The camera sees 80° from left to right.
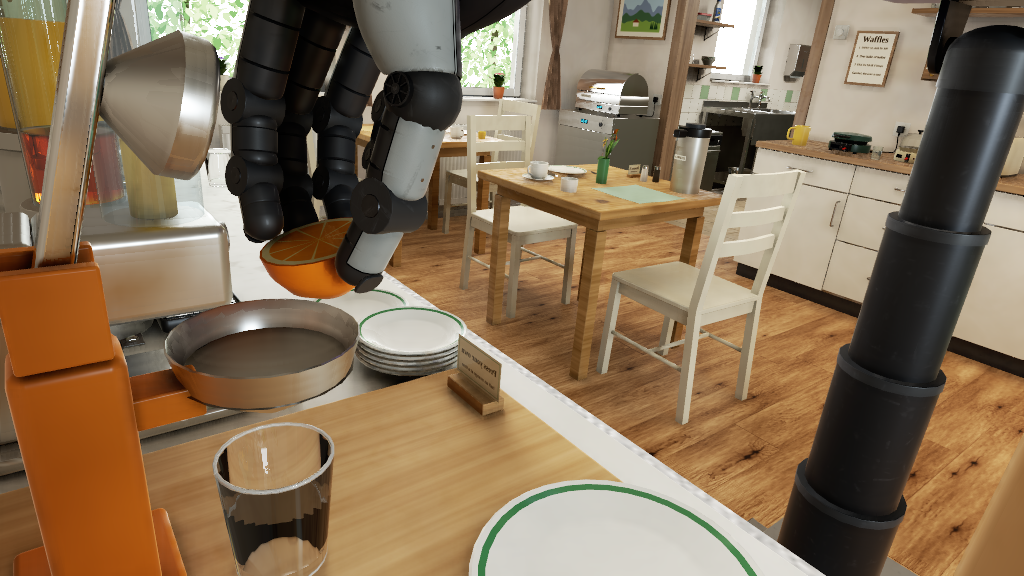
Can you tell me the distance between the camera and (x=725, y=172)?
6876 mm

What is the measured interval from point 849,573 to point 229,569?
39.98 inches

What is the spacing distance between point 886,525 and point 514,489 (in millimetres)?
791

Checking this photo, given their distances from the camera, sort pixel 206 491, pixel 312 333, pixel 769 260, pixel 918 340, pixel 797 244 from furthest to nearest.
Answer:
pixel 797 244, pixel 769 260, pixel 918 340, pixel 206 491, pixel 312 333

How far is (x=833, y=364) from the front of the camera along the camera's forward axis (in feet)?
9.55

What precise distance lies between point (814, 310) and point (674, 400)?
1.59 metres

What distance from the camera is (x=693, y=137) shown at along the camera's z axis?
2568mm

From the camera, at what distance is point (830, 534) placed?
1.02m

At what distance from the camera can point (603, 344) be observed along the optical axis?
2.60 meters

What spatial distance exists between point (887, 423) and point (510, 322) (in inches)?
87.09

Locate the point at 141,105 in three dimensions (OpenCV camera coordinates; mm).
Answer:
(-169, -83, 278)

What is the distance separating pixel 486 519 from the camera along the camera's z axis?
49.0cm

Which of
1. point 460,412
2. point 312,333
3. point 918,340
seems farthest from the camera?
point 918,340

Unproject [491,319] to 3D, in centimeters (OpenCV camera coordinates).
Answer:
(-10.1, 15.5, 300.7)

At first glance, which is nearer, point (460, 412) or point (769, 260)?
point (460, 412)

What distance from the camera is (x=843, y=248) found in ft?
11.29

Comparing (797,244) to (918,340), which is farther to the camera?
(797,244)

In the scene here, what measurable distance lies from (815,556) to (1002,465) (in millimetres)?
1746

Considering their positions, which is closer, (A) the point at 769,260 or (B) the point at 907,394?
(B) the point at 907,394

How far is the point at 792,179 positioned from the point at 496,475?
6.536 ft

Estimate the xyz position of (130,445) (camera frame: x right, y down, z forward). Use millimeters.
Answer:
(-205, 85, 328)

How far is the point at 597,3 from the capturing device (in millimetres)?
5090

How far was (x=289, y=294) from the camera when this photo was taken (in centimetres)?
95.9
